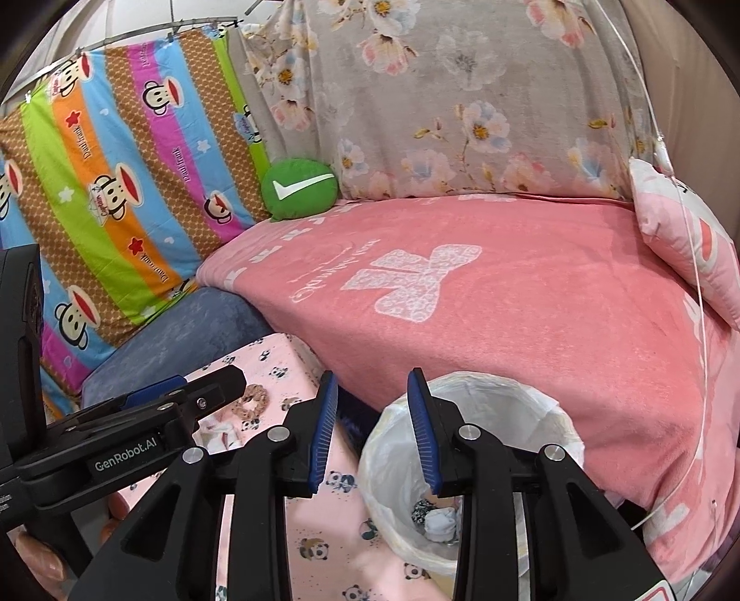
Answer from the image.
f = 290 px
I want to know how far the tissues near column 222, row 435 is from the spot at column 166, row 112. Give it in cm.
113.9 cm

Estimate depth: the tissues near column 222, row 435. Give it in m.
0.374 m

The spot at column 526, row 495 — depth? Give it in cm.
6.6 cm

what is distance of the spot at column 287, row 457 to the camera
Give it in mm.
75 mm

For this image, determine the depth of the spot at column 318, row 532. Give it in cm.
23.9 cm

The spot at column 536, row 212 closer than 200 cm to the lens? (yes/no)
yes

